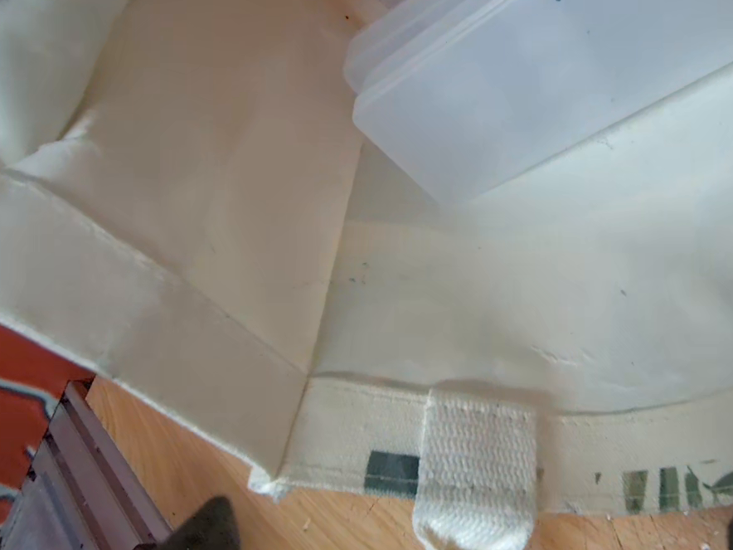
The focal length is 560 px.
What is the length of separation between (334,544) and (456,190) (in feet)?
0.58

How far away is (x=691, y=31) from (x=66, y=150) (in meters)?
0.18

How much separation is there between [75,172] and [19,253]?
24mm

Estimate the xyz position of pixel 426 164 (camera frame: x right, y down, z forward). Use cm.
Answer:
(2.3, -3.9, 20.5)

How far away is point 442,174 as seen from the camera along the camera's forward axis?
20.6cm

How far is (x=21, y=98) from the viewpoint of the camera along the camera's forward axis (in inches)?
6.38

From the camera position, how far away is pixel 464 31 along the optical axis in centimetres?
16.6

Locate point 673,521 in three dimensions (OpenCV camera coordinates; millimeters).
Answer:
(104, 78, 180)

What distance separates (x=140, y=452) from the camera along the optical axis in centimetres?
45.1

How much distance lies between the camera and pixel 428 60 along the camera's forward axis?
0.578ft

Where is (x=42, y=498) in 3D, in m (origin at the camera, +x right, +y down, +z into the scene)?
(-0.243, 0.158, 0.527)

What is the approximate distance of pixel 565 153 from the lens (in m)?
0.19

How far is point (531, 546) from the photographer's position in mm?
217

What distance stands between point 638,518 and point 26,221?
0.665 feet

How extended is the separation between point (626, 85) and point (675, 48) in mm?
18

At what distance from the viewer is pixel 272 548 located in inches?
12.77

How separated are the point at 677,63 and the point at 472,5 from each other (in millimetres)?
66

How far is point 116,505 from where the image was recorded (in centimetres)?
44.8
